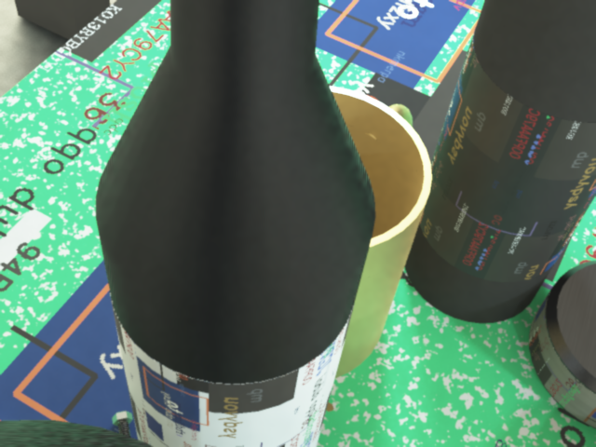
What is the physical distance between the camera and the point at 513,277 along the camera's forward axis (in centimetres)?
38.5

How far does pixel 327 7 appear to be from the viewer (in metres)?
0.567

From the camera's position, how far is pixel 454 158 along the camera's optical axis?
1.154ft

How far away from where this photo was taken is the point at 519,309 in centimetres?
41.8

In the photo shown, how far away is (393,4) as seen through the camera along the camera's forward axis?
57.6 centimetres

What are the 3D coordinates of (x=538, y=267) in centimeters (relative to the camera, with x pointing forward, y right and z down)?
(38.3, 11.6, 2.1)

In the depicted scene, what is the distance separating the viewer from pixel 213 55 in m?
0.159

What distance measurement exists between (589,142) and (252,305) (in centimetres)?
17.6

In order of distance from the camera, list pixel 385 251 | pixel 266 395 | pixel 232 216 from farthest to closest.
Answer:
pixel 385 251
pixel 266 395
pixel 232 216

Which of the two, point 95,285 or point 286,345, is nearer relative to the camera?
point 286,345

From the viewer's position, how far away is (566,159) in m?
0.316

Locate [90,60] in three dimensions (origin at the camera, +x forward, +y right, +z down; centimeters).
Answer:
(51.4, -13.3, -10.5)

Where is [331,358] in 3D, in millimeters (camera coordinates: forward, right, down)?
(246, 10, 42)

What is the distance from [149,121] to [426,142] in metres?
0.334

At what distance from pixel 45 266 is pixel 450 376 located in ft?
0.708

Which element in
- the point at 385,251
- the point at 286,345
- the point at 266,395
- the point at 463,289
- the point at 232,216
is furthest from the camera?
the point at 463,289

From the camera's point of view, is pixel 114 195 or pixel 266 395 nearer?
pixel 114 195

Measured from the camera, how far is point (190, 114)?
17.2 cm

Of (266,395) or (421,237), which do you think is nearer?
(266,395)

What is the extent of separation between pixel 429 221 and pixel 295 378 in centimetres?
17.7

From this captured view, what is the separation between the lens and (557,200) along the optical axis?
1.107 ft

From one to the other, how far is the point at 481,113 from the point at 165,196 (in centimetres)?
17.8

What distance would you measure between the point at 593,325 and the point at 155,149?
10.77 inches
